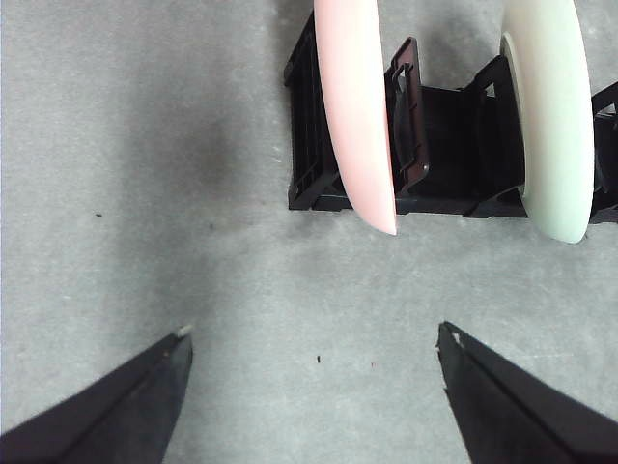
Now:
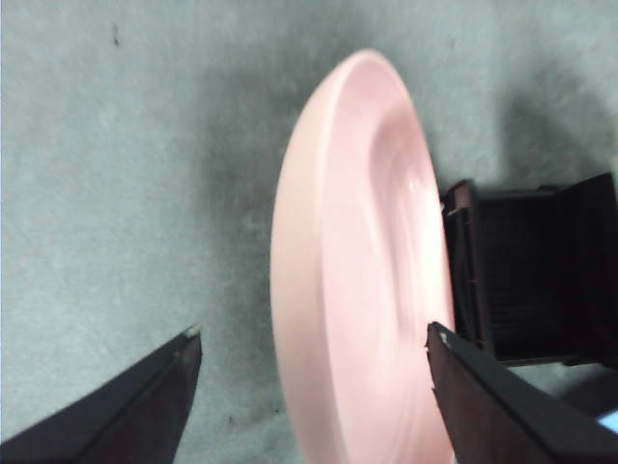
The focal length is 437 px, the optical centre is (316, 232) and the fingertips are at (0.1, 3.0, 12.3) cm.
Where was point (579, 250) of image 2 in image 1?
[478, 128]
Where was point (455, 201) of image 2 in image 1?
[399, 65]
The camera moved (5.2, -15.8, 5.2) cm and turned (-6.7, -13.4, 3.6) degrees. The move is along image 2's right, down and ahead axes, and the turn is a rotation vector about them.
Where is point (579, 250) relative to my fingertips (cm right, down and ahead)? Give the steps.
Same point in image 1: (478, 128)
Lens distortion: small
With the camera's turn undone = (478, 128) rotated by (6.7, 13.4, -3.6) degrees = (608, 39)
Shift in y = 39 - 250 = -211 px
Pixels from centre = 39 - 232 = -193 px
Depth = (focal length · move down - pixels from centre · move ahead) / shift = (437 · (-15.8) - (-193) · 5.2) / (-211) = (-6904.6 - (-1003.6)) / (-211) = -5901 / (-211) = 28.0 cm
Right of the camera ≈ 16.7 cm
Down from the camera ≈ 1.2 cm
From the fingertips = (right, down, depth) - fingertips = (16.7, 1.2, 28.0) - (0.1, 3.0, 12.3) = (16.6, -1.8, 15.7) cm
If I closed now, would that point be between the fingertips? no
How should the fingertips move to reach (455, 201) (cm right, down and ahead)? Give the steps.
Same point in image 1: (399, 65)
Lens distortion: small
With the camera's turn undone = (399, 65) rotated by (6.7, 13.4, -3.6) degrees = (506, -22)
Shift in y = -22 - 201 = -223 px
Pixels from centre = -22 - 232 = -254 px
Depth = (focal length · move down - pixels from centre · move ahead) / shift = (437 · (-15.8) - (-254) · 5.2) / (-223) = (-6904.6 - (-1320.8)) / (-223) = -5583.8 / (-223) = 25.0 cm
Right of the camera = (x - centre x) · depth / focal length = (455 - 316) · 25.0 / 437 = 8.0 cm
Down from the camera = (y - centre y) · depth / focal length = (201 - 232) · 25.0 / 437 = -1.8 cm
From the fingertips = (right, down, depth) - fingertips = (8.0, -1.8, 25.0) - (0.1, 3.0, 12.3) = (7.9, -4.8, 12.7) cm
If I closed now, would that point be between the fingertips? no
